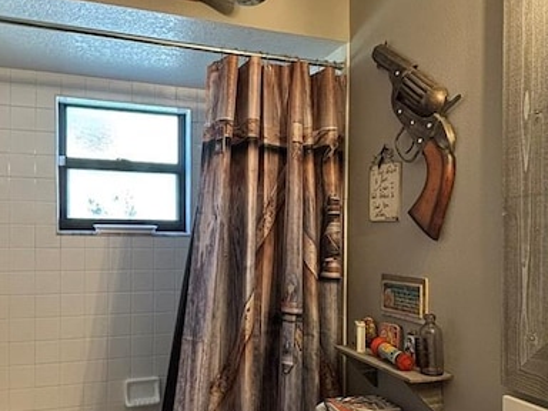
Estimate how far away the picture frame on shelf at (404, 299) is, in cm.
150.8
